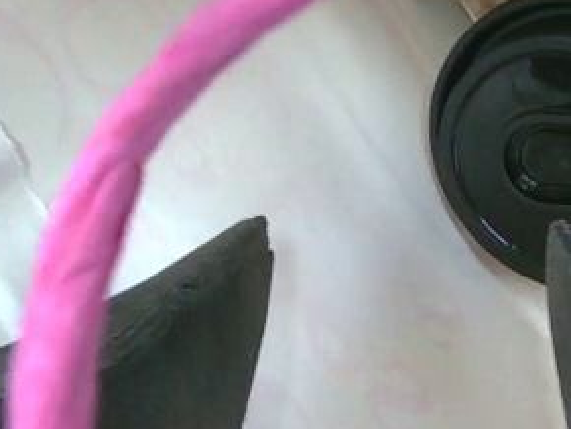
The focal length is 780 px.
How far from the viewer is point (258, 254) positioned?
0.14m

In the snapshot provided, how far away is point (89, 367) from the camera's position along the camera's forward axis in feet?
0.28

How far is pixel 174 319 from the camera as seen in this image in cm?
10.2

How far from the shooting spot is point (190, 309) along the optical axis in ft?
0.35

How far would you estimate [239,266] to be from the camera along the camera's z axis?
0.429 feet

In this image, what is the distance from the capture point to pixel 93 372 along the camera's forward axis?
8.4 cm

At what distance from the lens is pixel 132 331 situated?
0.317ft

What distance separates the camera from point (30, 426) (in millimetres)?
69

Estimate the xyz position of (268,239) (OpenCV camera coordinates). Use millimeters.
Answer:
(-3, 5, 155)

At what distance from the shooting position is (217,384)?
120 millimetres
